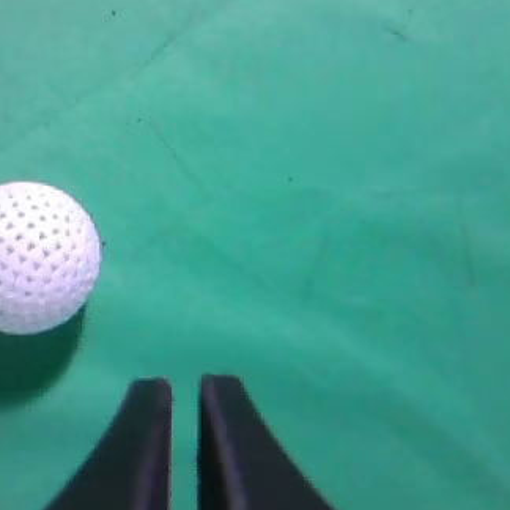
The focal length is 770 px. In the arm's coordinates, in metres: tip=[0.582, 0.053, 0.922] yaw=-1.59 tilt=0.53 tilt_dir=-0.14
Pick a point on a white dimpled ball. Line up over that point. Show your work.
White dimpled ball: pixel (24, 241)
Spot straight below the gripper: (157, 399)
Gap right in the picture ≈ -0.036 m
Gap up in the picture ≈ 0.039 m
Picture right, in the arm's axes = (cos(yaw), sin(yaw)) = (cos(-1.59), sin(-1.59)) = (-0.019, -1.000)
Picture up, in the arm's axes = (-sin(yaw), cos(yaw)) = (1.000, -0.019)
Move = gap right × picture right + gap up × picture up = -0.036 × (-0.019, -1.000) + 0.039 × (1.000, -0.019) = (0.040, 0.035) m
Goal = tip + move = (0.582, 0.053) + (0.040, 0.035) = (0.622, 0.088) m
Distance to move = √(0.040² + 0.035²) = 0.053 m
Lined up before the move (within 0.02 m)? 0.053 ≥ 0.02, so no
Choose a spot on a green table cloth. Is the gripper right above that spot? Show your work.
Green table cloth: pixel (359, 123)
Spot straight below the gripper: (157, 399)
Gap right in the picture ≈ 0.061 m
Gap up in the picture ≈ 0.085 m
Picture right, in the arm's axes = (cos(yaw), sin(yaw)) = (cos(-1.59), sin(-1.59)) = (-0.019, -1.000)
Picture up, in the arm's axes = (-sin(yaw), cos(yaw)) = (1.000, -0.019)
Move = gap right × picture right + gap up × picture up = 0.061 × (-0.019, -1.000) + 0.085 × (1.000, -0.019) = (0.084, -0.063) m
Goal = tip + move = (0.582, 0.053) + (0.084, -0.063) = (0.666, -0.010) m
Distance to move = √(0.084² + (-0.063)²) = 0.105 m
Lined up (within 0.02 m)? 0.105 ≥ 0.02, so no
